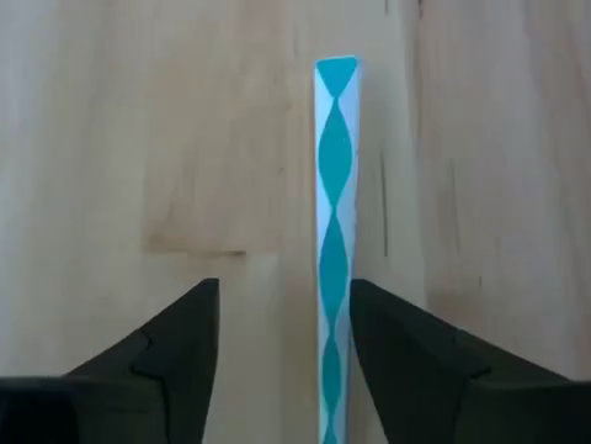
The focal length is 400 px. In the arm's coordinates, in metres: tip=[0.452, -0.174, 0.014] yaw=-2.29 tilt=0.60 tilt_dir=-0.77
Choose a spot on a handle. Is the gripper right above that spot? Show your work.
Handle: pixel (336, 234)
Going straight down, the gripper lands at: (281, 298)
Error right in the image ≈ 0.016 m
Error up in the image ≈ 0.018 m
Image right, in the arm's axes = (cos(yaw), sin(yaw)) = (cos(-2.29), sin(-2.29)) = (-0.659, -0.752)
Image up, in the arm's axes = (-sin(yaw), cos(yaw)) = (0.752, -0.659)
Move = error right × image right + error up × image up = 0.016 × (-0.659, -0.752) + 0.018 × (0.752, -0.659) = (0.003, -0.024) m
Target = tip + move = (0.452, -0.174) + (0.003, -0.024) = (0.455, -0.198) m
Length of the move = √(0.003² + (-0.024)²) = 0.024 m
Lined up (within 0.02 m)? 0.024 ≥ 0.02, so no
